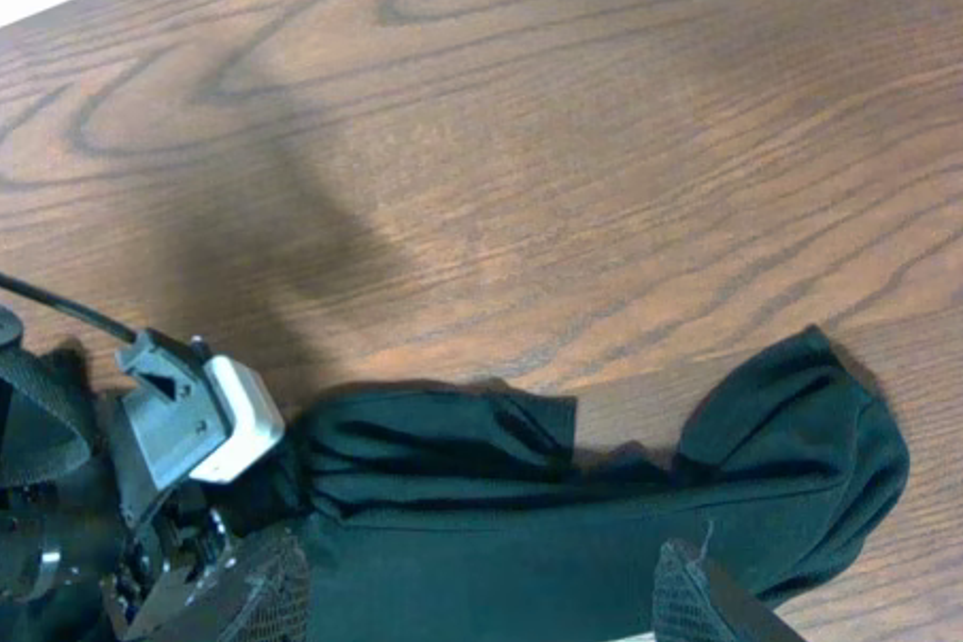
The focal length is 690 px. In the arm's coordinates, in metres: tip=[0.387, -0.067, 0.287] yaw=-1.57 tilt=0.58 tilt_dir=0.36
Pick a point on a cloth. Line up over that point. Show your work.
Cloth: pixel (481, 547)
Going straight down, the gripper lands at: (606, 461)
Gap right in the picture: about -0.071 m
Gap up in the picture: about -0.050 m
Picture right, in the arm's axes = (cos(yaw), sin(yaw)) = (cos(-1.57), sin(-1.57)) = (0.001, -1.000)
Picture up, in the arm's axes = (-sin(yaw), cos(yaw)) = (1.000, 0.001)
Move = gap right * picture right + gap up * picture up = -0.071 * (0.001, -1.000) + (-0.050) * (1.000, 0.001) = (-0.050, 0.071) m
New position = tip + move = (0.387, -0.067) + (-0.050, 0.071) = (0.337, 0.004) m
Distance to move = sqrt((-0.050)^2 + 0.071^2) = 0.087 m
Already lined up (within 0.02 m)? 0.087 >= 0.02, so no
